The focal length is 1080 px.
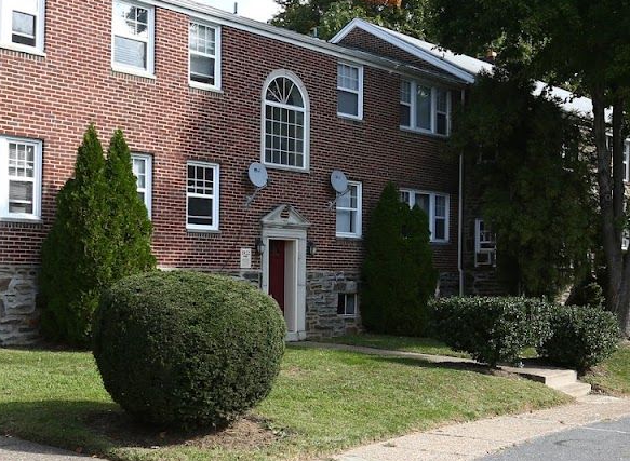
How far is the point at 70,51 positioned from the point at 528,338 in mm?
9309

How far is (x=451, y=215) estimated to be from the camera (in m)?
28.6

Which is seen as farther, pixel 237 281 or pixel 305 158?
pixel 305 158

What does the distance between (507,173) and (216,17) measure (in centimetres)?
969

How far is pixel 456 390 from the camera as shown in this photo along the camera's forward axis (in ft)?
52.8

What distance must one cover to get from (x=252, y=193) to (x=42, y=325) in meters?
5.92

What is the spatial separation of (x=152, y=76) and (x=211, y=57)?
5.91 ft

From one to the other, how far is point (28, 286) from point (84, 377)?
4.41m

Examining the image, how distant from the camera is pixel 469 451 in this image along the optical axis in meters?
12.2

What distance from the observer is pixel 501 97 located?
88.6 ft

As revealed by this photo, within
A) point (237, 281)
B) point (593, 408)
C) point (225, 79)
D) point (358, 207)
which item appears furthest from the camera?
point (358, 207)

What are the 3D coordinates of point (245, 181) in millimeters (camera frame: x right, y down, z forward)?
(-1436, -1012, 22254)

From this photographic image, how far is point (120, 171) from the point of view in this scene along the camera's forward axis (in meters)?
18.4

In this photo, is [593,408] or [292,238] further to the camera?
[292,238]

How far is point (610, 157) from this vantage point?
31.6 meters

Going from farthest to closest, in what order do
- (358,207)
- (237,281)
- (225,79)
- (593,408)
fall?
1. (358,207)
2. (225,79)
3. (593,408)
4. (237,281)

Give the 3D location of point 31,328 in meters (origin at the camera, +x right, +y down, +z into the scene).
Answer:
(-4.76, 1.65, 18.12)

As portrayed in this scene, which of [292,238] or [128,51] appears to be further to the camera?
[292,238]

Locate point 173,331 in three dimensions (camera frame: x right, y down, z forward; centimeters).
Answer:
(-132, 94, 1010)

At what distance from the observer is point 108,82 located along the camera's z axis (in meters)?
19.3

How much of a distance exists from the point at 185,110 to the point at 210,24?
1.96 meters

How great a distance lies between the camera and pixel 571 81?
25911 mm

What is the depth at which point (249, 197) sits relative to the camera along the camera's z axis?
22410mm
